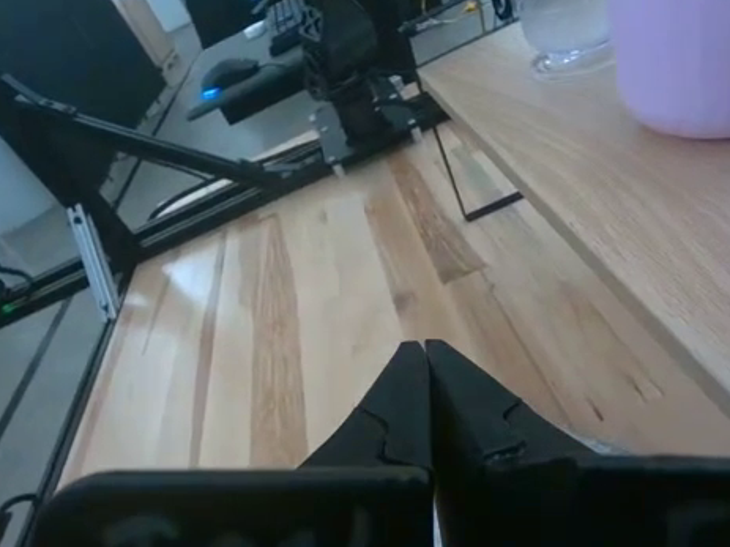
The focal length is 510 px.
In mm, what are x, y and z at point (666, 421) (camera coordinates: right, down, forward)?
(163, 80, 275)

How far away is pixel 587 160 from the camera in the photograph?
225 millimetres

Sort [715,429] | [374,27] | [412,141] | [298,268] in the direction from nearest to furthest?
[715,429], [298,268], [374,27], [412,141]

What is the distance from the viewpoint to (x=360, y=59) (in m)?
0.58

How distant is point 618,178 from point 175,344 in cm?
44.3

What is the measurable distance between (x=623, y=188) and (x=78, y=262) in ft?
2.35

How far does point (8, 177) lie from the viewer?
3.66 metres

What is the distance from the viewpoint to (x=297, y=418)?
0.38 metres

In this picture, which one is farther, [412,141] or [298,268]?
[412,141]

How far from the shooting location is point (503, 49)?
1.175 ft

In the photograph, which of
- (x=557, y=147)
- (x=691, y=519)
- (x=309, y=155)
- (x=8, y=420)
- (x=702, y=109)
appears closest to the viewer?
(x=691, y=519)

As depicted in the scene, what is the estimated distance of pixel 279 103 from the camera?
3.201ft

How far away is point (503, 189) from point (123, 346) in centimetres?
43.3

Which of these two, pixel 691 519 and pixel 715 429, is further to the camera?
pixel 715 429

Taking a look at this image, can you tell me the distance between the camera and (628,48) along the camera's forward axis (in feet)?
0.65

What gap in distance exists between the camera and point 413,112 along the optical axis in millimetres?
654

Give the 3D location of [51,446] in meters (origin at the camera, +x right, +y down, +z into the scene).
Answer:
(-0.293, 0.162, 0.474)

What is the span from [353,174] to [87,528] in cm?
62.4

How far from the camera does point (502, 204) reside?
475 mm

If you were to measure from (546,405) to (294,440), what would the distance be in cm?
17.5

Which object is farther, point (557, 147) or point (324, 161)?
point (324, 161)

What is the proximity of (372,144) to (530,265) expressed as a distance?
1.021 feet

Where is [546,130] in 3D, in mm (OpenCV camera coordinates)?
(91, -72, 256)
